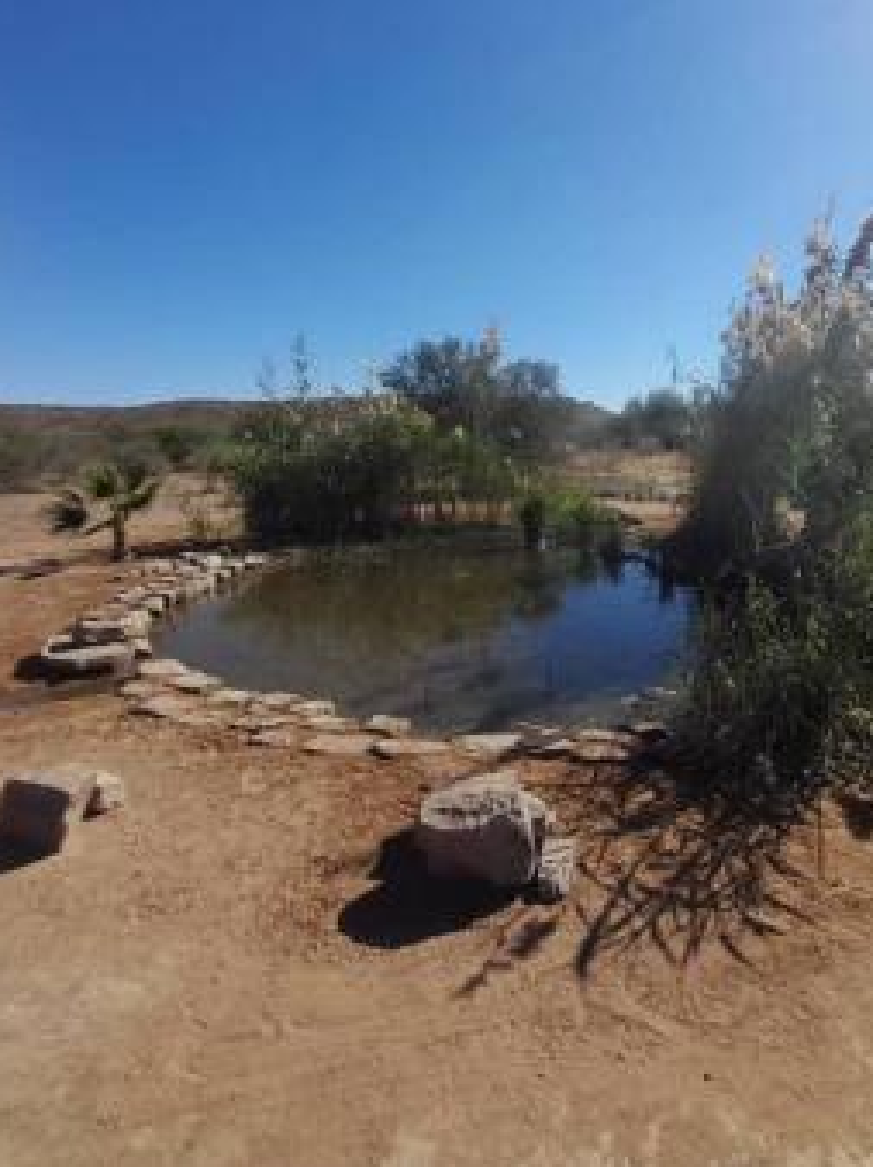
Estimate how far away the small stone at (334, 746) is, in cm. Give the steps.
Edge pixels: (302, 745), (374, 745)
True size: about 32.5 cm
Size in pixels = 374 - 302 = 72 px
Focal length: about 830 px
Distance = focal length * true size / size in pixels = 830 * 32.5 / 72 = 374.7 cm
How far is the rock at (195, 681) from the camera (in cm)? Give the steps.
Edge pixels: (169, 682), (221, 682)
True size: about 29.1 cm
Size in pixels = 221 - 169 = 52 px
Distance = focal length * true size / size in pixels = 830 * 29.1 / 52 = 464.5 cm
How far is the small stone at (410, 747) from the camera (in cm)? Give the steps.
Edge pixels: (371, 747), (448, 747)
True size: about 34.3 cm
Size in pixels = 448 - 371 = 77 px
Distance = focal length * true size / size in pixels = 830 * 34.3 / 77 = 369.7 cm
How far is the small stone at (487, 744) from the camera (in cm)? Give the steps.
Edge pixels: (453, 743), (520, 743)
True size: about 30.2 cm
Size in pixels = 520 - 453 = 67 px
Distance = focal length * true size / size in pixels = 830 * 30.2 / 67 = 374.1 cm
